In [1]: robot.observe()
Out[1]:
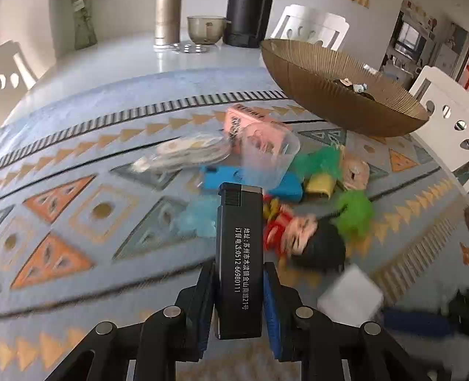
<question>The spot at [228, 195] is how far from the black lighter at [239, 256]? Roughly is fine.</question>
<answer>Around 3 centimetres.</answer>
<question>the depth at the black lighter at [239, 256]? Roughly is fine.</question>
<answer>11 centimetres from the camera.</answer>
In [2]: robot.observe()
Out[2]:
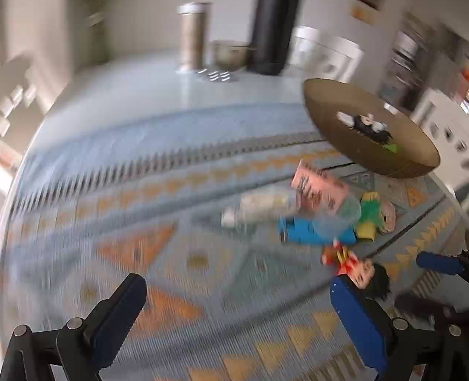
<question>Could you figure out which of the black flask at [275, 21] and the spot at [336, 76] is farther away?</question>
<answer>Looks like the spot at [336, 76].</answer>
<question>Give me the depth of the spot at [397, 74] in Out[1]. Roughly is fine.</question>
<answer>The depth is 285 centimetres.</answer>
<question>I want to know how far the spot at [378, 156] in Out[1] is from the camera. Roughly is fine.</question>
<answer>The camera is 24 centimetres from the spot at [378, 156] in Out[1].</answer>
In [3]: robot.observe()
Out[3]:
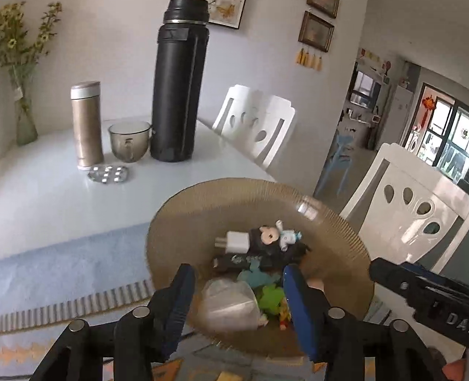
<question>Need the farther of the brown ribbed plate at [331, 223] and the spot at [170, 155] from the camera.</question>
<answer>Farther: the spot at [170, 155]</answer>
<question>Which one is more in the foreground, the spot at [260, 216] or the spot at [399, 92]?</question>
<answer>The spot at [260, 216] is closest.</answer>
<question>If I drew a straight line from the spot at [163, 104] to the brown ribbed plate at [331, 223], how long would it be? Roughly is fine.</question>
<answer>Approximately 40 centimetres.</answer>
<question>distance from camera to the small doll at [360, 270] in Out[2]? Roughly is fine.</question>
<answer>Approximately 16 centimetres.</answer>
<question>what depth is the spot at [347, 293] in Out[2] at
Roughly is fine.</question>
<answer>The depth is 8 centimetres.</answer>
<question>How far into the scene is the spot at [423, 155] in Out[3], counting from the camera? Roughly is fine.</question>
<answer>Its depth is about 396 centimetres.</answer>
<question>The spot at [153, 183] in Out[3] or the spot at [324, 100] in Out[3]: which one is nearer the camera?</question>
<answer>Pretty sure it's the spot at [153, 183] in Out[3].</answer>
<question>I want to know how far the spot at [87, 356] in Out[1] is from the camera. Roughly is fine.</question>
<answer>I'd estimate 5 centimetres.</answer>
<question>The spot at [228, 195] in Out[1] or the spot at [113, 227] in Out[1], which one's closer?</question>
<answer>That would be the spot at [228, 195] in Out[1].</answer>
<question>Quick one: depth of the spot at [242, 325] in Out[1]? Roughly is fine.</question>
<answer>Around 10 centimetres.</answer>
